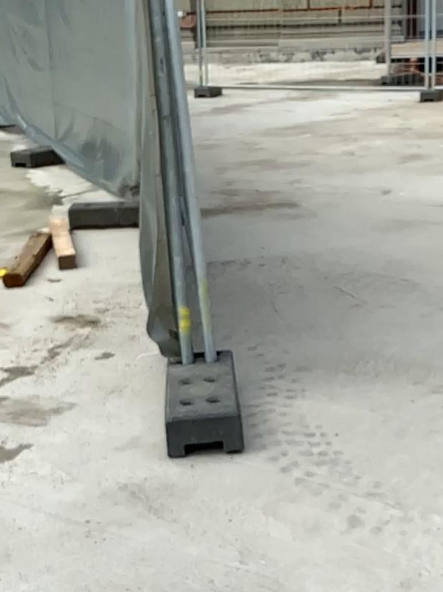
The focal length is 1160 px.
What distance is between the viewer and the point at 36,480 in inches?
139

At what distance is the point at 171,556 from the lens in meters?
3.03

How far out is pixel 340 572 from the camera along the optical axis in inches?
115

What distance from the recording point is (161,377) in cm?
411

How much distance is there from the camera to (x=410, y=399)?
4066 mm
